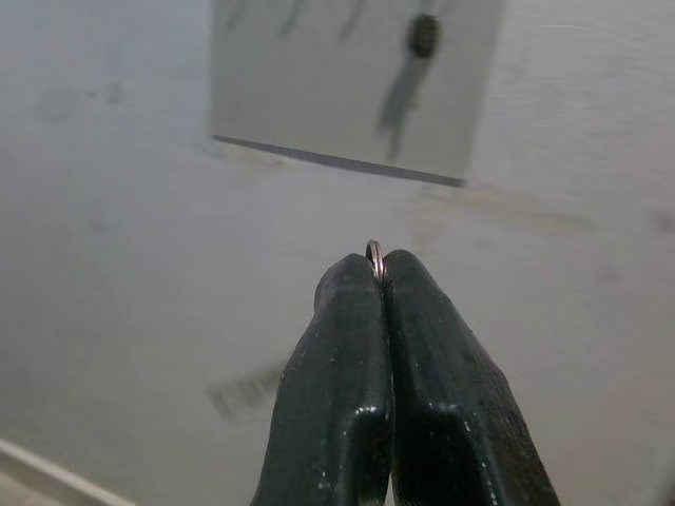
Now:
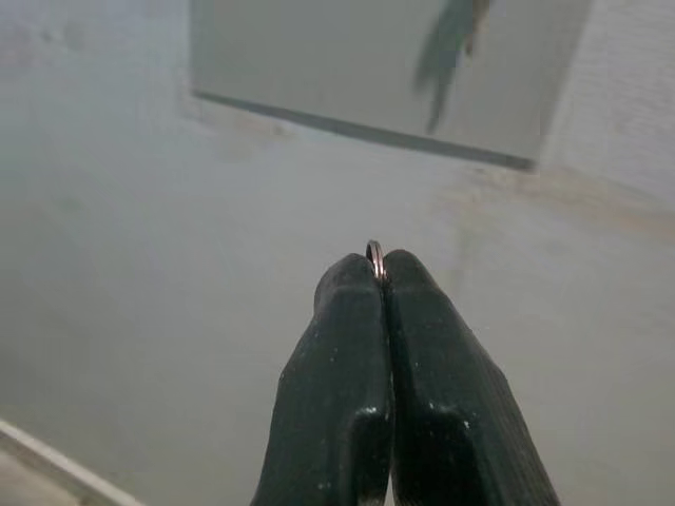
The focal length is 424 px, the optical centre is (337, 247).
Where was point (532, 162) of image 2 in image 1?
[462, 181]
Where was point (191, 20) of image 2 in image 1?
[211, 83]
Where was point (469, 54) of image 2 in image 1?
[414, 107]
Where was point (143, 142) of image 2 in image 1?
[168, 174]
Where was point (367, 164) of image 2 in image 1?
[345, 187]
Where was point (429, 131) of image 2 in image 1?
[389, 161]
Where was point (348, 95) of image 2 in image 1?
[330, 136]
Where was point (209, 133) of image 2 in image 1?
[222, 166]
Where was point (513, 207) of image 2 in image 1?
[452, 214]
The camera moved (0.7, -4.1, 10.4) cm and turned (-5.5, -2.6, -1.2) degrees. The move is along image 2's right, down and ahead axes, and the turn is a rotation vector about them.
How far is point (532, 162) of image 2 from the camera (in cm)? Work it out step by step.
Match in image 1: (462, 181)
Lens distortion: small
Without the rotation = (462, 181) rotated by (5.5, 2.6, 1.2) degrees = (488, 140)
Shift in x = 488 − 532 = -44 px
Pixels from centre = 488 − 337 = 151 px
Depth = (focal length × move right − pixels from centre × move ahead) ÷ shift = (424 × 0.7 − 151 × 10.4) ÷ (-44) = (296.8 − 1570.4) ÷ (-44) = -1273.6 ÷ (-44) = 28.9 cm
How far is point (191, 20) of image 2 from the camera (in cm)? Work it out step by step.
Match in image 1: (211, 83)
Lens distortion: small
Without the rotation = (211, 83) rotated by (5.5, 2.6, 1.2) degrees = (231, 34)
Shift in x = 231 − 191 = 40 px
Pixels from centre = 231 − 337 = -106 px
Depth = (focal length × move right − pixels from centre × move ahead) ÷ shift = (424 × 0.7 − (-106) × 10.4) ÷ 40 = (296.8 − (-1102.4)) ÷ 40 = 1399.2 ÷ 40 = 35.0 cm
